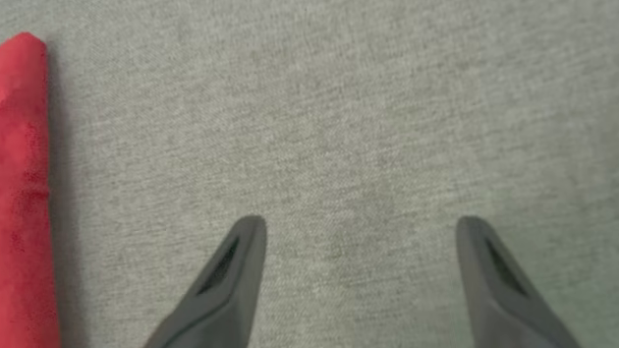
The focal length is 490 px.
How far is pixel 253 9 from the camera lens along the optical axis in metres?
0.17

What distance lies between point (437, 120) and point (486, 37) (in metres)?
0.03

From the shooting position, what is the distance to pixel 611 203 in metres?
0.12

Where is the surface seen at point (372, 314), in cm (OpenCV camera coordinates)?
(1.9, 4.1, 13.8)

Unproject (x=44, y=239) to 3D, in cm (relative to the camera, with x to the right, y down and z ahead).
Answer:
(-9.2, 2.3, 17.4)

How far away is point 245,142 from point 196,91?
0.087 ft

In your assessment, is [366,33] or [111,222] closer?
[366,33]

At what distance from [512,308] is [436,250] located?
5.8 centimetres

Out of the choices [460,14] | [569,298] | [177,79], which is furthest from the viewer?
[177,79]

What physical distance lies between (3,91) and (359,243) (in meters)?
0.14

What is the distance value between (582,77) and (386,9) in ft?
0.20

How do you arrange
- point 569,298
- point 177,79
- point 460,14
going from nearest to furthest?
point 569,298 → point 460,14 → point 177,79

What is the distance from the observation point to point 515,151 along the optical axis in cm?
12.9

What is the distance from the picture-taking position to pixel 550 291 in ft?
0.40

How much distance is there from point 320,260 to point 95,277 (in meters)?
0.09

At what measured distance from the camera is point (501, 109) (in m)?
0.13

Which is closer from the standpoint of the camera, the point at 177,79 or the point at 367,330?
the point at 367,330

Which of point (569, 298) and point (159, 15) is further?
point (159, 15)

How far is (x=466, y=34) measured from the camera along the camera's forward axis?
0.456 ft

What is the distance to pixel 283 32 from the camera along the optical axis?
0.528 ft

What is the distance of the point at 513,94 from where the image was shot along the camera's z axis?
0.13 meters

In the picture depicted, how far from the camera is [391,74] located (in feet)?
0.48

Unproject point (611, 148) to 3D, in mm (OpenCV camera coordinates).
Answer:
(80, -7, 121)
